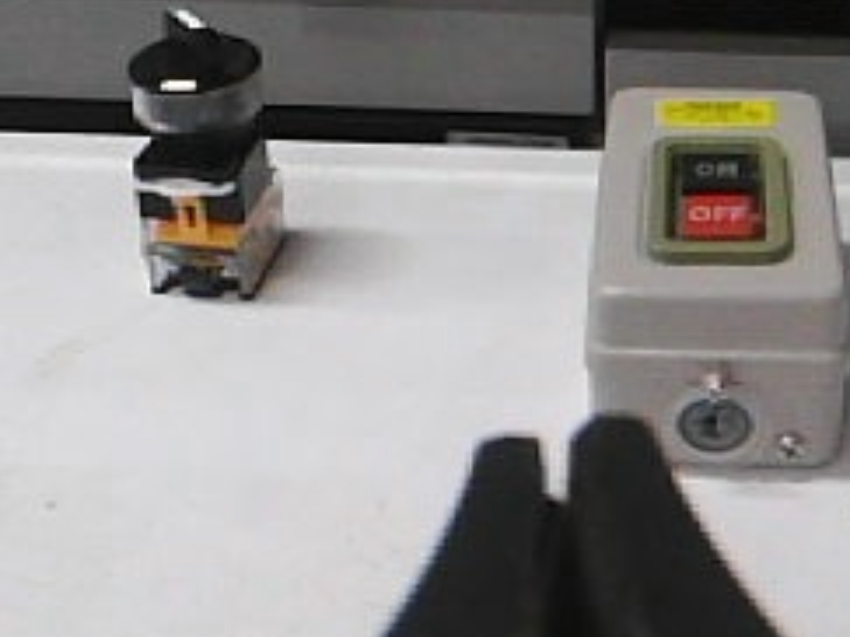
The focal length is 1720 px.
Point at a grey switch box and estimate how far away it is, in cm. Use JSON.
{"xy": [718, 271], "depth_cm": 38.4}
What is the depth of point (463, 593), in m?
0.09
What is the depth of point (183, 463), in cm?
40.5
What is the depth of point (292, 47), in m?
0.54
